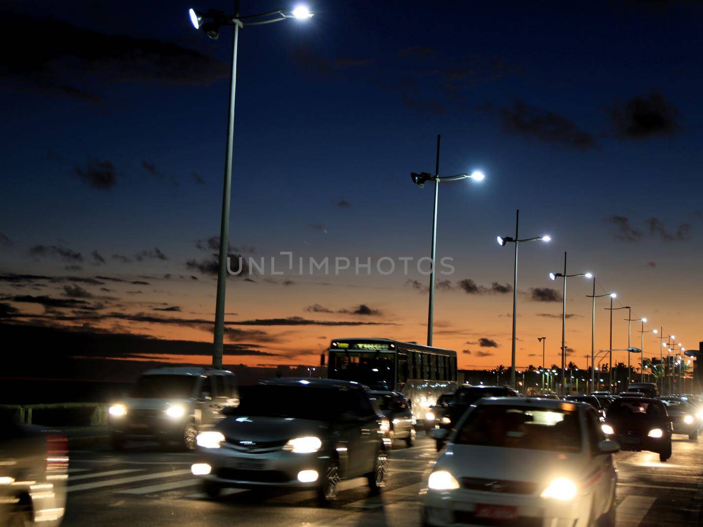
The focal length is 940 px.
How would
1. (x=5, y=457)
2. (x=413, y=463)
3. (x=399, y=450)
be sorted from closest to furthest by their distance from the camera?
(x=5, y=457) < (x=413, y=463) < (x=399, y=450)

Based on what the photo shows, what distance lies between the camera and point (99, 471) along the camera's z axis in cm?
1669

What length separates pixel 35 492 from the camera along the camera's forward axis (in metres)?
7.58

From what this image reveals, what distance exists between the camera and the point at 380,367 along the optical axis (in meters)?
34.6

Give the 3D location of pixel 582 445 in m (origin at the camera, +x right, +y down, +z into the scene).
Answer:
(2.44, 1.92, 9.96)

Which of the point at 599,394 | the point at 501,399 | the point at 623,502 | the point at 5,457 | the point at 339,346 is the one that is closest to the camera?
the point at 5,457

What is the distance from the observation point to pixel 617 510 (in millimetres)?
13451

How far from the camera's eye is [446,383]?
1658 inches

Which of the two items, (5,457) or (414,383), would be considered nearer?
(5,457)

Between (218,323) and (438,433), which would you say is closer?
(438,433)

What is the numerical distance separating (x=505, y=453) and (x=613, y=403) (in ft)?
55.1

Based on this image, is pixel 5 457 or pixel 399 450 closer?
pixel 5 457

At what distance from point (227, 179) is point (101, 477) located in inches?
430

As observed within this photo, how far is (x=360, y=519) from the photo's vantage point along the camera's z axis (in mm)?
11752

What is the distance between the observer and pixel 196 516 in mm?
11460

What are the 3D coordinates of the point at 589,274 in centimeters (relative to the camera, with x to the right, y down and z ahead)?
(1749, 80, 6943)

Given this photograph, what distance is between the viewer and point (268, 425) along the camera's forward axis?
43.6 feet

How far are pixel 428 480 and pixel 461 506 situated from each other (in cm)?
58

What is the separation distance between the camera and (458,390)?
26.3 meters

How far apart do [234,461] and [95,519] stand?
2.35 meters

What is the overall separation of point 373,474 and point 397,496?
0.67m

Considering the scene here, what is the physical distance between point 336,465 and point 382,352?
843 inches

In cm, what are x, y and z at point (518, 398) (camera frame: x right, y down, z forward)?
(192, 156, 1085)
